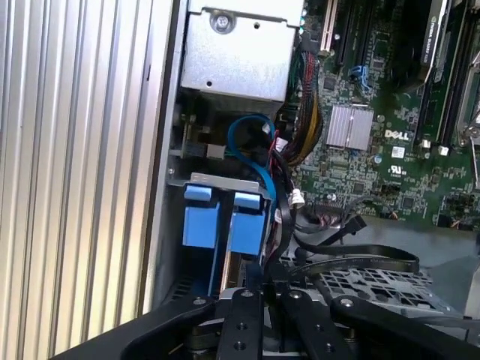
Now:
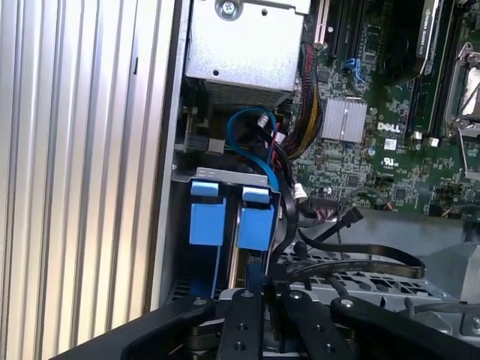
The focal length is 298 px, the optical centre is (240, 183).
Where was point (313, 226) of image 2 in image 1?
[316, 232]
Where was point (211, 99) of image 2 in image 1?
[213, 106]
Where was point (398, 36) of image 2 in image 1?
[405, 43]
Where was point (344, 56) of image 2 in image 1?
[351, 63]
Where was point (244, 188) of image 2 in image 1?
[236, 194]
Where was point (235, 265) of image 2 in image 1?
[227, 268]
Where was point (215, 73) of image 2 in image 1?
[209, 83]
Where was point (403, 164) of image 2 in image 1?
[411, 173]
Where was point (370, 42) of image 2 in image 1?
[379, 49]
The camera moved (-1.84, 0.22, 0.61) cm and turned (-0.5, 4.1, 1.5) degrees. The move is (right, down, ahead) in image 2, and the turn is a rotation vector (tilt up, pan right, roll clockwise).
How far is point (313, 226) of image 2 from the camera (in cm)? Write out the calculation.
Same point in image 1: (316, 232)
Lens distortion: small
Corrected for the turn = (316, 232) rotated by (0.5, -4.1, -1.5) degrees = (295, 227)
Parallax in x = 295 − 313 = -18 px
Pixels from centre = 295 − 240 = 55 px
Depth = (focal length × move right − pixels from centre × move ahead) ÷ parallax = (298 × (-1.84) − 55 × 0.61) ÷ (-18) = (-548.32 − 33.55) ÷ (-18) = -581.87 ÷ (-18) = 32.3 cm
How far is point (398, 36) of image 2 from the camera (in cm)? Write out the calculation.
Same point in image 1: (405, 43)
Lens distortion: small
Corrected for the turn = (405, 43) rotated by (0.5, -4.1, -1.5) degrees = (375, 41)
Parallax in x = 375 − 398 = -23 px
Pixels from centre = 375 − 240 = 135 px
Depth = (focal length × move right − pixels from centre × move ahead) ÷ parallax = (298 × (-1.84) − 135 × 0.61) ÷ (-23) = (-548.32 − 82.35) ÷ (-23) = -630.67 ÷ (-23) = 27.4 cm
